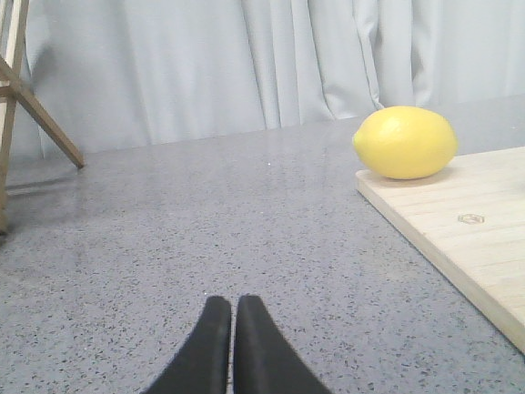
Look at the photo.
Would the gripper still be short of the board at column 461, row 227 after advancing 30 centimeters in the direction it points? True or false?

false

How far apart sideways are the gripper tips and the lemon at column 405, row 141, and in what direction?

The side-to-side move that centers the gripper on the lemon at column 405, row 141 is 14.4 centimeters to the right.

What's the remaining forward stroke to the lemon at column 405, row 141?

The remaining forward travel before the fingers are even with the lemon at column 405, row 141 is 26.3 centimeters.

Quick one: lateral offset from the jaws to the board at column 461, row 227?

The off-center distance of the board at column 461, row 227 from the gripper centerline is 15.9 centimeters to the right.

